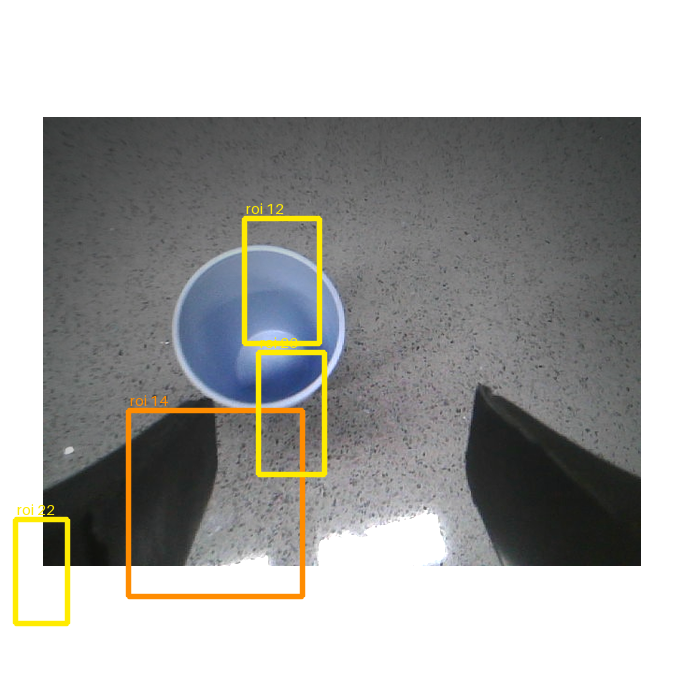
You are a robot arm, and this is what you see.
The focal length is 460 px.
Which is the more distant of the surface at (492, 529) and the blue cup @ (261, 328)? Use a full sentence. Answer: Comparing the blue cup @ (261, 328) and the surface at (492, 529), the more distant object is the blue cup @ (261, 328).
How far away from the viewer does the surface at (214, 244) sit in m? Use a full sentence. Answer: The surface at (214, 244) is at a depth of 0.332 m.
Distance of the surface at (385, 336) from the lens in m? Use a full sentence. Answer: The camera's distance to the surface at (385, 336) comes out to 0.324 m.
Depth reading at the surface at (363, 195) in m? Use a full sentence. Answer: The surface at (363, 195) sits 0.356 m from the camera.
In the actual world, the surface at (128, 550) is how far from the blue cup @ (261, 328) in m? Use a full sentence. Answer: Between the surface at (128, 550) and the blue cup @ (261, 328), the distance is 0.242 m.
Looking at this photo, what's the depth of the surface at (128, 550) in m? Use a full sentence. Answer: Looking through the camera, the surface at (128, 550) is about 0.072 m away.
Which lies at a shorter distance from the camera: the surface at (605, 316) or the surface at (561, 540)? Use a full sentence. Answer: Checking the surface at (605, 316) against the surface at (561, 540), the one with less depth is the surface at (561, 540).
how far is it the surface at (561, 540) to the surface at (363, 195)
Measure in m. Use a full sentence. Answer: The surface at (561, 540) and the surface at (363, 195) sit about 0.311 m from each other.
